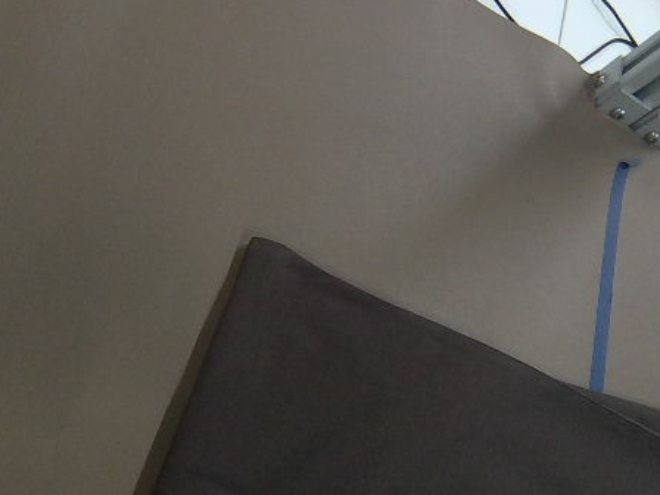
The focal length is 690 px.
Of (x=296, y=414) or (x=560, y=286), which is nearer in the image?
(x=296, y=414)

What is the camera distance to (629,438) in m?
0.37

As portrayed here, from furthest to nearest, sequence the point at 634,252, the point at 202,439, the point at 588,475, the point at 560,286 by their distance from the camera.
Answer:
the point at 634,252, the point at 560,286, the point at 588,475, the point at 202,439

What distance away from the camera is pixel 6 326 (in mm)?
259

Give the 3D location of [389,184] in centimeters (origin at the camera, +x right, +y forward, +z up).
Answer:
(3.2, 36.5, 3.3)

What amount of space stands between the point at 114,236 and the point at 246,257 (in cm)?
5.8

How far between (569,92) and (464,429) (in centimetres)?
25.1

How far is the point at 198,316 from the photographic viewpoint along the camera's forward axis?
11.52 inches

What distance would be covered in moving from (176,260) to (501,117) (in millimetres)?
230

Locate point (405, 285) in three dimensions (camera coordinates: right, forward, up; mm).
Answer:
(38, 345, -19)

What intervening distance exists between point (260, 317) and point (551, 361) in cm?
16.7

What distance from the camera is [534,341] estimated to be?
0.37 metres

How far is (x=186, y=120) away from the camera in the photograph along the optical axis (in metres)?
0.33

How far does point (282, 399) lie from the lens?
0.29 meters

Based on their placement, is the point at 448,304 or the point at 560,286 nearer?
the point at 448,304

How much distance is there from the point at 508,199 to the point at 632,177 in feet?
0.38

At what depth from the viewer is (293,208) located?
334 mm

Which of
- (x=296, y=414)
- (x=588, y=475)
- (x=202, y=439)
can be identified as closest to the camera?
(x=202, y=439)

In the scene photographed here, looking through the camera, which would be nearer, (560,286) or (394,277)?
(394,277)

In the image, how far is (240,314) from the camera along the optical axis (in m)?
0.30

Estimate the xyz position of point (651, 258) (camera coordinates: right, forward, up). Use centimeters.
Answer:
(20.6, 43.5, -0.7)

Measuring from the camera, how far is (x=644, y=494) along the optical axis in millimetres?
360

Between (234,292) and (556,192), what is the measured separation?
221mm
